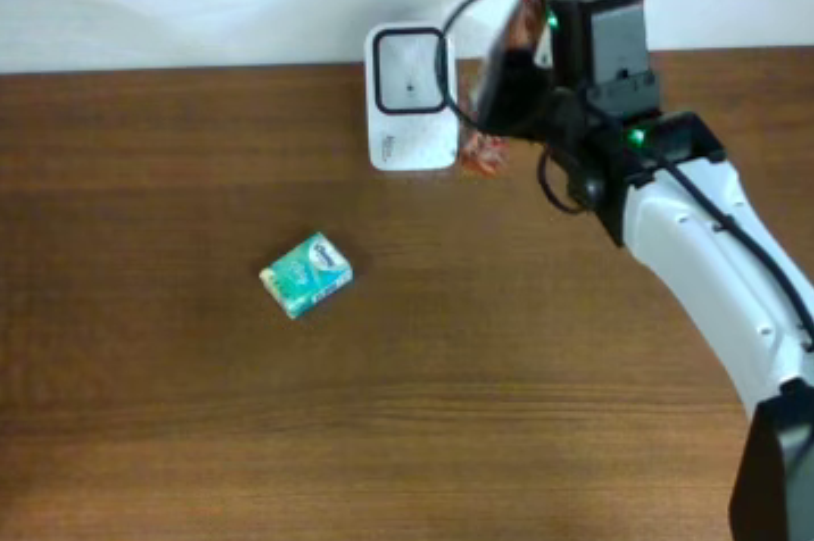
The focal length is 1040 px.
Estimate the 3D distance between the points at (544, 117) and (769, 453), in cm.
33.6
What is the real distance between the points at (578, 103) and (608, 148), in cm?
8.7
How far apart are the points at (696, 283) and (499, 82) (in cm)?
26.9
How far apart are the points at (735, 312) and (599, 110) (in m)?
0.189
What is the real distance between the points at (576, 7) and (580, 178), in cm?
10.7
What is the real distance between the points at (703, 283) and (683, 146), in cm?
10.6
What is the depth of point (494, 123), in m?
0.786
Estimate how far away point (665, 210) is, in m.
0.600
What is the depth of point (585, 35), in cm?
65.0
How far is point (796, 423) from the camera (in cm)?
49.0
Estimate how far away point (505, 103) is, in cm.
78.1
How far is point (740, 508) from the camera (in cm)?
55.6
